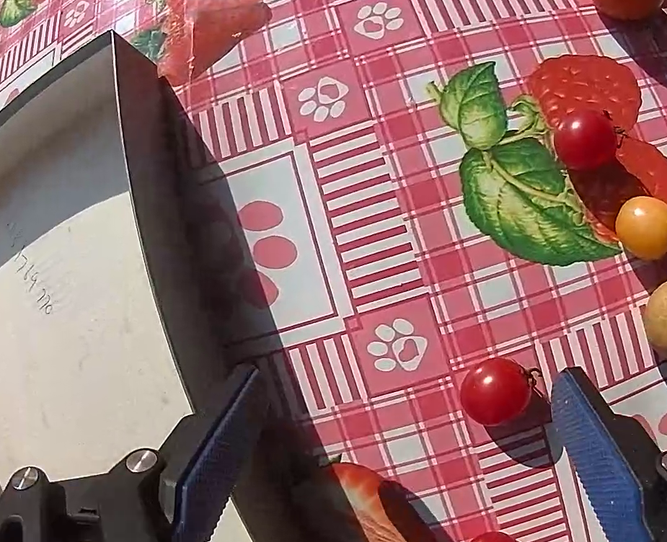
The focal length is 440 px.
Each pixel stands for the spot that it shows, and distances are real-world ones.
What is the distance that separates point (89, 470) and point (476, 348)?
0.177 m

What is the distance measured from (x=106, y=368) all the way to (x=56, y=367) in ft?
0.110

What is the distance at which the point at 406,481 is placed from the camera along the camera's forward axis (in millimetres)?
145

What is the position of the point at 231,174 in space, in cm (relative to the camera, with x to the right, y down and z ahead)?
(-4.0, -3.6, 16.4)

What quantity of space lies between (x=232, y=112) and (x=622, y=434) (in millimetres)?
166

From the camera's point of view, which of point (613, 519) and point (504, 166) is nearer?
point (613, 519)

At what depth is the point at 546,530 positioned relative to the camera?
0.434 ft

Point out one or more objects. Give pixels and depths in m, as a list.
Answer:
- grey square tray (129,133): 0.136 m

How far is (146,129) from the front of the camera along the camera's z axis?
0.150 m

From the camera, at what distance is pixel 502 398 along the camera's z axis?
0.408ft

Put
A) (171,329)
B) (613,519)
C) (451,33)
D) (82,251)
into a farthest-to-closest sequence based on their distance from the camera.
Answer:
(82,251), (451,33), (171,329), (613,519)

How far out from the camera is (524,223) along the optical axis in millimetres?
141

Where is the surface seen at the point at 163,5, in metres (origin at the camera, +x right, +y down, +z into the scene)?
(-0.089, -0.127, 0.180)

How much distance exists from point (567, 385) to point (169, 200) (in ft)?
0.467

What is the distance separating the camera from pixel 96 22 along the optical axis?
19.1 centimetres

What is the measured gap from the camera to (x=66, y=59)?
14.4 centimetres

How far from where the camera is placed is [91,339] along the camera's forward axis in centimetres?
16.9

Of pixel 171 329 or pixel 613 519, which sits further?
pixel 171 329
